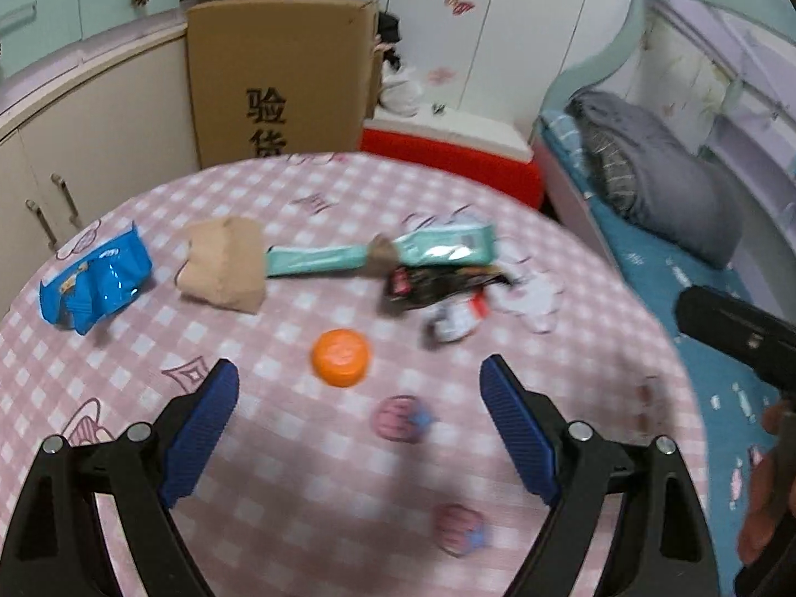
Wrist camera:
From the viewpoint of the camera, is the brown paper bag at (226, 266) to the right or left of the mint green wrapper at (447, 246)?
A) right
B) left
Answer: B)
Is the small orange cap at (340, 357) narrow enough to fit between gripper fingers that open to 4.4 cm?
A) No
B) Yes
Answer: B)
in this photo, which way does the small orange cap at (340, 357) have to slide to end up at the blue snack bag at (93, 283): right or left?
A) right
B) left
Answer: B)
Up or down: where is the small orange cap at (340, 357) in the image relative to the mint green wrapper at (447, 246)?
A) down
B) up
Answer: A)
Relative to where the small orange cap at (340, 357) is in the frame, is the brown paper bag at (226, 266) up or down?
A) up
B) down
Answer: A)
